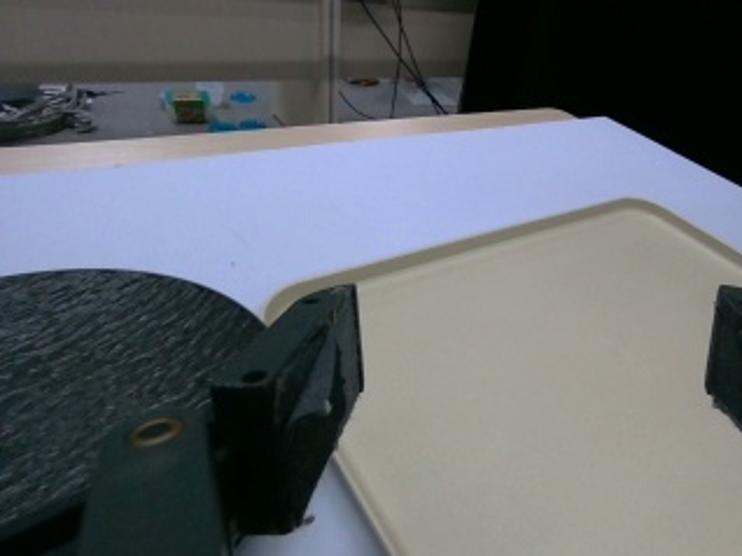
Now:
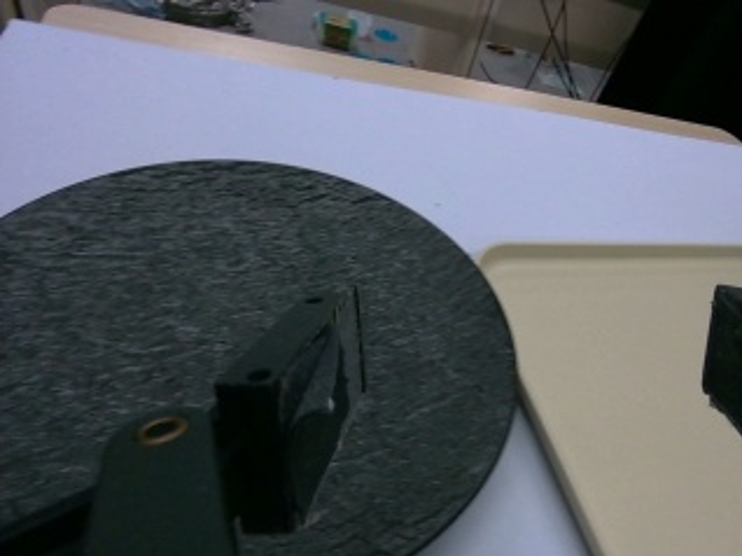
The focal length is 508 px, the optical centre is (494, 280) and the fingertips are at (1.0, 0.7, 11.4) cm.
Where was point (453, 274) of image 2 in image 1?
[231, 329]
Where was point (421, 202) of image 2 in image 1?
[213, 266]
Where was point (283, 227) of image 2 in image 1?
[37, 336]
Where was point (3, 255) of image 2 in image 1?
out of view
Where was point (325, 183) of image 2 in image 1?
[83, 279]
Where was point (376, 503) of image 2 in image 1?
out of view
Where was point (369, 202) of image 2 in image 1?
[136, 284]
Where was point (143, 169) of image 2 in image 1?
out of view
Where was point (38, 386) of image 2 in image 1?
out of view
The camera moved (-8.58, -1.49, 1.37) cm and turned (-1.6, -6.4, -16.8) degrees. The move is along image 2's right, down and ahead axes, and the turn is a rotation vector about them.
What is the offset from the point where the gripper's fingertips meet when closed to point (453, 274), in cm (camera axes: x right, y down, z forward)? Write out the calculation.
Match in image 1: (231, 329)
Lens distortion: small
Without the rotation = (231, 329) rotated by (1.6, 6.4, 16.8) degrees = (298, 247)
Shift in x = 298 - 453 = -155 px
Pixels from centre = 298 - 494 = -196 px
Depth = (focal length × move right - pixels from centre × move ahead) / shift = (508 × (-8.58) - (-196) × 1.37) / (-155) = (-4358.64 - (-268.52)) / (-155) = -4090.12 / (-155) = 26.4 cm
Right of the camera = (x - centre x) × depth / focal length = (453 - 494) × 26.4 / 508 = -2.1 cm
Down from the camera = (y - centre y) × depth / focal length = (274 - 280) × 26.4 / 508 = -0.3 cm
From the fingertips = (right, down, depth) - fingertips = (-2.1, -0.3, 26.4) - (1.0, 0.7, 11.4) = (-3.1, -1.0, 15.0) cm
Between the fingers? no
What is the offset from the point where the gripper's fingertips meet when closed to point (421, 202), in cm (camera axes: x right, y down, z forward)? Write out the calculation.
Match in image 1: (213, 266)
Lens distortion: small
Without the rotation = (213, 266) rotated by (1.6, 6.4, 16.8) degrees = (299, 184)
Shift in x = 299 - 421 = -122 px
Pixels from centre = 299 - 494 = -195 px
Depth = (focal length × move right - pixels from centre × move ahead) / shift = (508 × (-8.58) - (-195) × 1.37) / (-122) = (-4358.64 - (-267.15)) / (-122) = -4091.49 / (-122) = 33.5 cm
Right of the camera = (x - centre x) × depth / focal length = (421 - 494) × 33.5 / 508 = -4.8 cm
Down from the camera = (y - centre y) × depth / focal length = (202 - 280) × 33.5 / 508 = -5.1 cm
From the fingertips = (right, down, depth) - fingertips = (-4.8, -5.1, 33.5) - (1.0, 0.7, 11.4) = (-5.8, -5.8, 22.1) cm
Between the fingers? no
